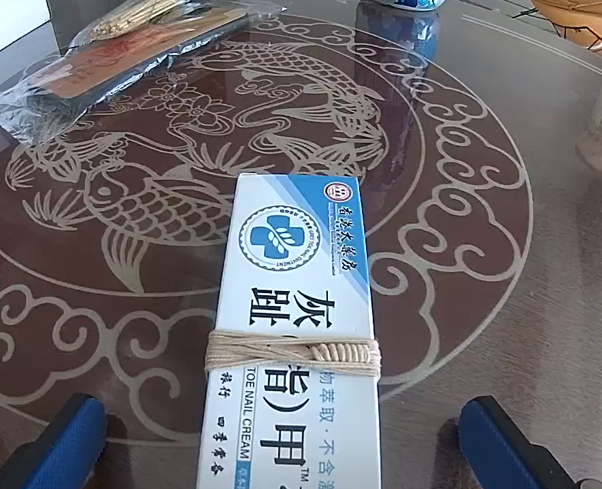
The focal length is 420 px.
What's the camera depth reading for the spot at (219, 191), in centimeters? 17.1 centimetres
How far does the spot at (26, 375) lie from the point of view of this shot, in centimeters? 11.3 centimetres
Out of the spot at (480, 96) and the spot at (43, 388), which one is the farther away? the spot at (480, 96)
